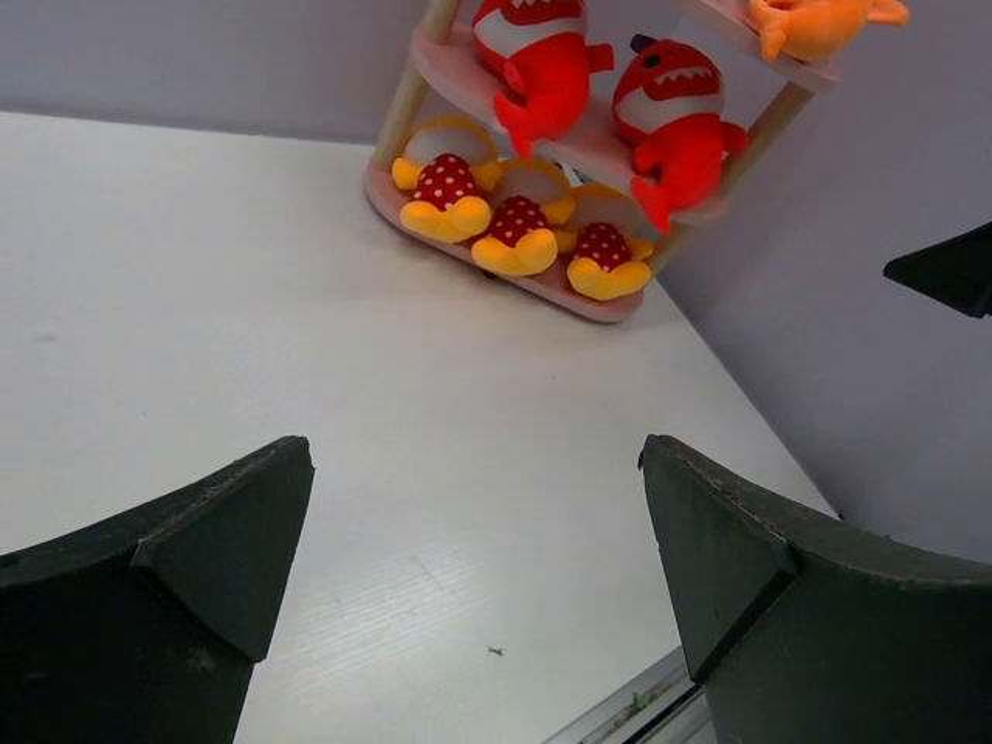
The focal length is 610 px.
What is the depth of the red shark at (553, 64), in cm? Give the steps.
True span ≈ 11.2 cm
Opposite edges: (503, 79), (611, 49)
Span in the image = √((611 - 503)² + (79 - 49)²) = 112 px
Distance from the camera = focal length × true span / span in the image = 610 × 11.2 / 112 = 61.0 cm
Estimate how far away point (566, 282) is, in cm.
75.0
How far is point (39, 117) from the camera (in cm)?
57.9
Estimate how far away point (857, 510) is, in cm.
80.0
